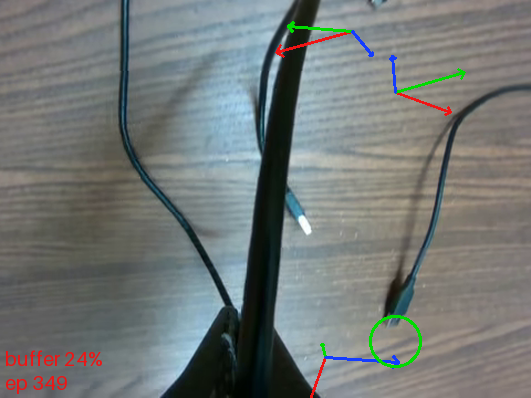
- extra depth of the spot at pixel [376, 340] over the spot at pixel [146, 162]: 3 in
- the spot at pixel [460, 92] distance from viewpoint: 11 in
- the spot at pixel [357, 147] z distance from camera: 11 in
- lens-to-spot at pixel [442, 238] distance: 12 in
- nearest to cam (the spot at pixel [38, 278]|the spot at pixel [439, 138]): The spot at pixel [38, 278]
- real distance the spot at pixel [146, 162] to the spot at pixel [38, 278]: 4 in
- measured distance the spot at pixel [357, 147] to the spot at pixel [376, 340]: 6 in
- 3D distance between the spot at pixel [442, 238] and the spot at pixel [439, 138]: 3 in
